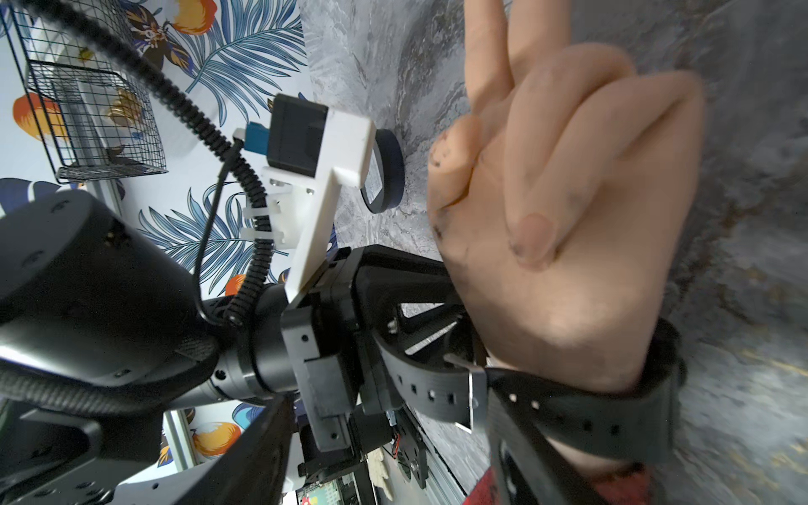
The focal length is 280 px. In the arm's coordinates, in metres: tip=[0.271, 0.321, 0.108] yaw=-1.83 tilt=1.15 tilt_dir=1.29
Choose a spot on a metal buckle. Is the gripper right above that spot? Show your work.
Metal buckle: pixel (474, 393)
Spot straight below the gripper: (436, 390)
Offset right in the picture ≈ 0.007 m
Offset up in the picture ≈ 0.003 m
Picture right, in the arm's axes = (cos(yaw), sin(yaw)) = (cos(-1.83), sin(-1.83)) = (-0.256, -0.967)
Picture up, in the arm's axes = (-sin(yaw), cos(yaw)) = (0.967, -0.256)
Move = offset right × picture right + offset up × picture up = 0.007 × (-0.256, -0.967) + 0.003 × (0.967, -0.256) = (0.001, -0.008) m
Target = tip + move = (0.271, 0.321) + (0.001, -0.008) = (0.272, 0.313) m
Length of the move = √(0.001² + (-0.008)²) = 0.008 m
Lined up (within 0.02 m)? 0.008 < 0.02, so yes
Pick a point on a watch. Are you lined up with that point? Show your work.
Watch: pixel (612, 419)
Spot straight below the gripper: (436, 390)
Offset right in the picture ≈ 0.035 m
Offset up in the picture ≈ 0.011 m (as if seen from straight overhead; perspective puts the point's pixel below the landing spot)
Picture right, in the arm's axes = (cos(yaw), sin(yaw)) = (cos(-1.83), sin(-1.83)) = (-0.256, -0.967)
Picture up, in the arm's axes = (-sin(yaw), cos(yaw)) = (0.967, -0.256)
Move = offset right × picture right + offset up × picture up = 0.035 × (-0.256, -0.967) + 0.011 × (0.967, -0.256) = (0.002, -0.037) m
Target = tip + move = (0.271, 0.321) + (0.002, -0.037) = (0.273, 0.284) m
Length of the move = √(0.002² + (-0.037)²) = 0.037 m
Lined up (within 0.02 m)? 0.037 ≥ 0.02, so no
